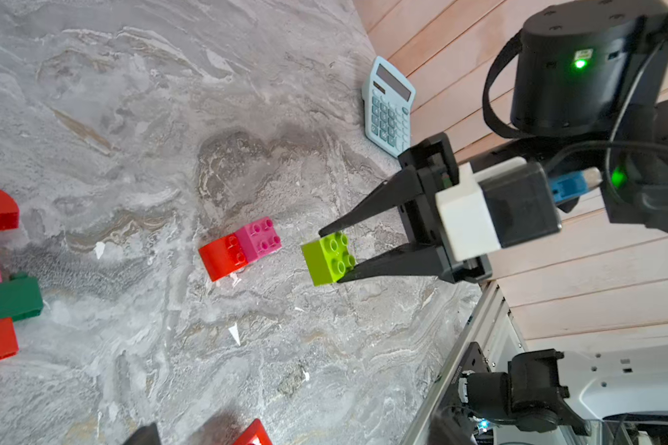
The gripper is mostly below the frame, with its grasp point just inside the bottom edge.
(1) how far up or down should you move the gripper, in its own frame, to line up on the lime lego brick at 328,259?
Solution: down: 1.2 in
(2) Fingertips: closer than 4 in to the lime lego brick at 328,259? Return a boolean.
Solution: false
